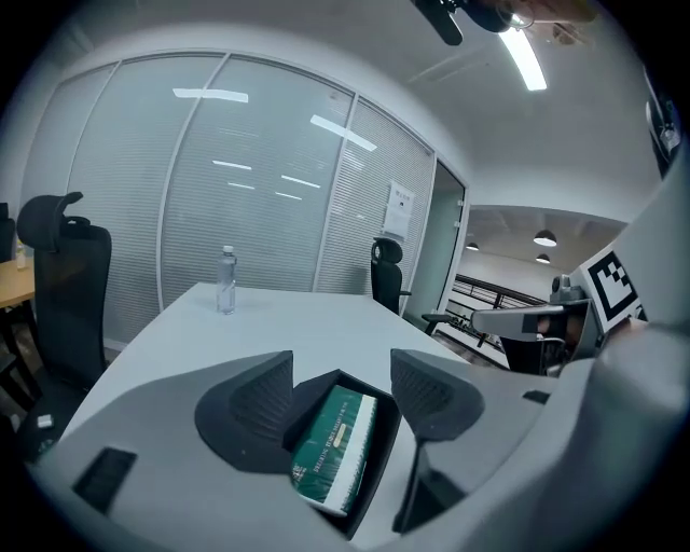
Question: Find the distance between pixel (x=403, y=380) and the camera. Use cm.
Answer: 7.8 centimeters

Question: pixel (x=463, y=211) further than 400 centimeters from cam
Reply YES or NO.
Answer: NO

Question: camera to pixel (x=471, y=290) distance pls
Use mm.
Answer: 2143 millimeters

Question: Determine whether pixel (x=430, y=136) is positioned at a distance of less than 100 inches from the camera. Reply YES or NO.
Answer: YES

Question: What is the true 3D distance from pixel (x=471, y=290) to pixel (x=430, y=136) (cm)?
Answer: 223.8 centimeters

